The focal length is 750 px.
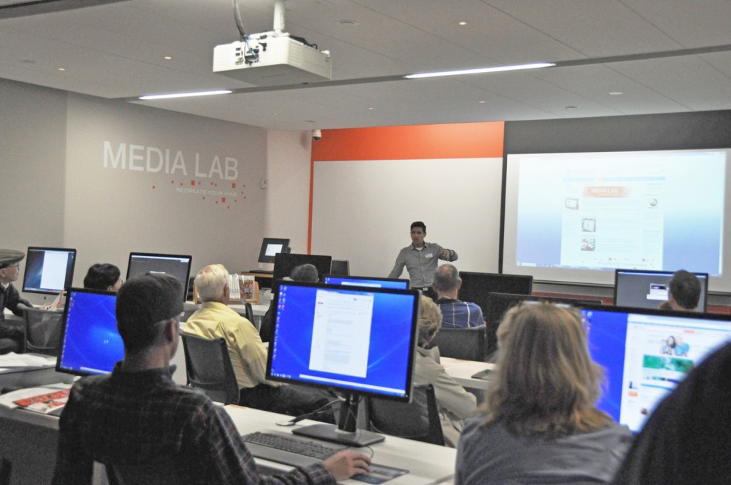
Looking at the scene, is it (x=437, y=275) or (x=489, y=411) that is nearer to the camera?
(x=489, y=411)

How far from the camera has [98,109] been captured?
28.0 ft

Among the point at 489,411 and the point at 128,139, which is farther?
the point at 128,139

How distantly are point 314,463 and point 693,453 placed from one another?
174cm

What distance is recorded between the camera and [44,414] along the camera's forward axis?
275 cm

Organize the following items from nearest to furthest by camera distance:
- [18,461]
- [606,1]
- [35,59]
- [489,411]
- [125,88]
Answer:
[489,411] → [18,461] → [606,1] → [35,59] → [125,88]

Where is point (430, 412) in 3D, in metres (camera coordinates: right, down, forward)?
(0.23, 0.61, 2.70)

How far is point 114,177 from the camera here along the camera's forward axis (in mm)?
8734

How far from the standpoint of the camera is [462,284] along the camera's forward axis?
5652 mm

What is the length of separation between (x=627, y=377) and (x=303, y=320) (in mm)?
1088

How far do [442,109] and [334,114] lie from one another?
1362 mm

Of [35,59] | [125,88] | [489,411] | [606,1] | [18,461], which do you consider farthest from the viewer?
[125,88]

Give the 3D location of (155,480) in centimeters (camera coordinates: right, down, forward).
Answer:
(-49, 55, 174)

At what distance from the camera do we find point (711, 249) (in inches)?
320

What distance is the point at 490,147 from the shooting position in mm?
9766

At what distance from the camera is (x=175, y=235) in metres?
9.52

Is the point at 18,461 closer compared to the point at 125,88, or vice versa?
the point at 18,461

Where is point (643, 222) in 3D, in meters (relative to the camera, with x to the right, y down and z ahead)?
(3.15, -0.23, 8.52)

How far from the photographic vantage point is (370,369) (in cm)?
248

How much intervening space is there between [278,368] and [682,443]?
7.58 feet

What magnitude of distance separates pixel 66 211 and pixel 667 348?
7411mm

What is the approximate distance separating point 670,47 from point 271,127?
6.11 metres

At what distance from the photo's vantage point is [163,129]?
9289 mm
